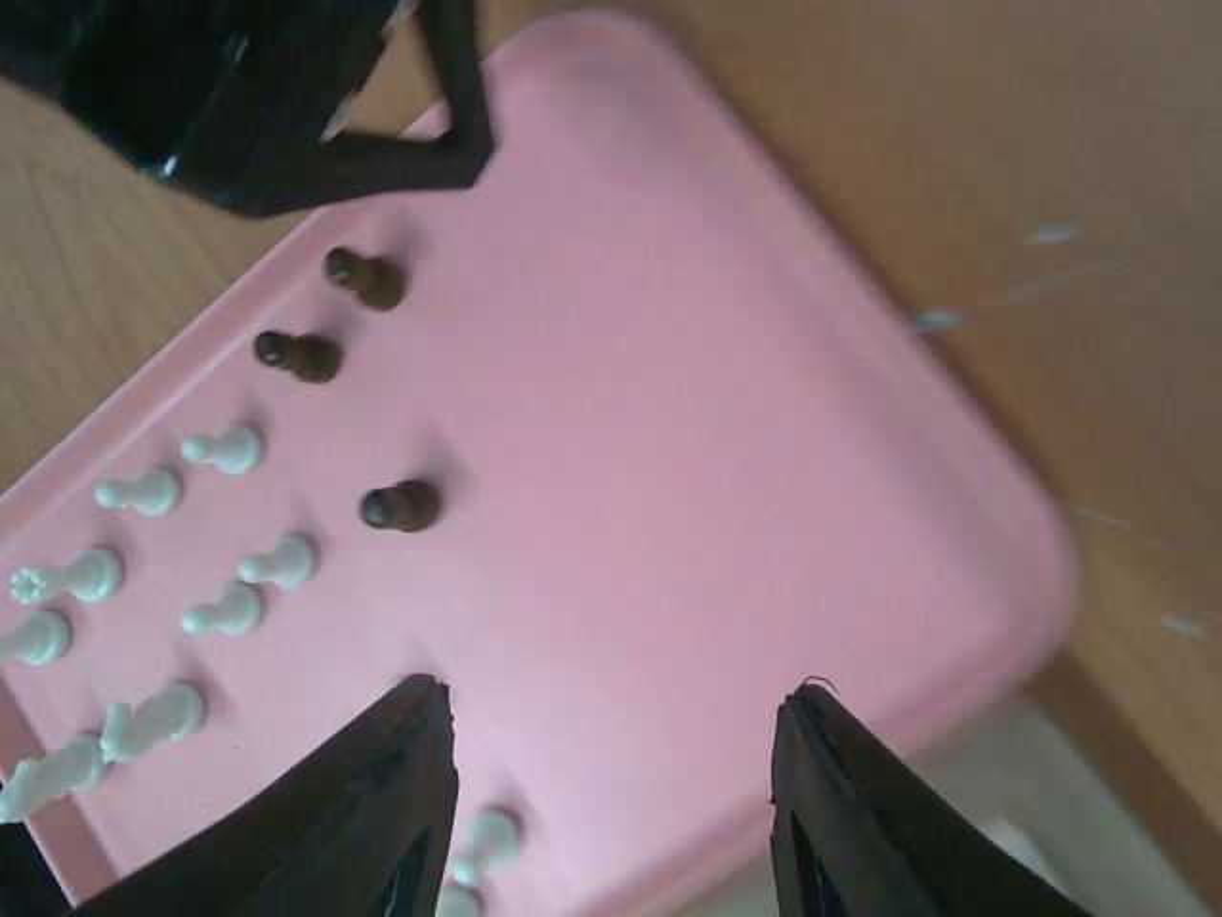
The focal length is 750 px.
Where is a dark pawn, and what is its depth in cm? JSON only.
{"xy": [312, 358], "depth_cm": 22.3}
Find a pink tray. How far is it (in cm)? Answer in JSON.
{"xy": [722, 491], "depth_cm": 21.1}
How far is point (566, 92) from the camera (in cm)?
22.2
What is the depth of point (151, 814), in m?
0.244
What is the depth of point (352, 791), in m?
0.061
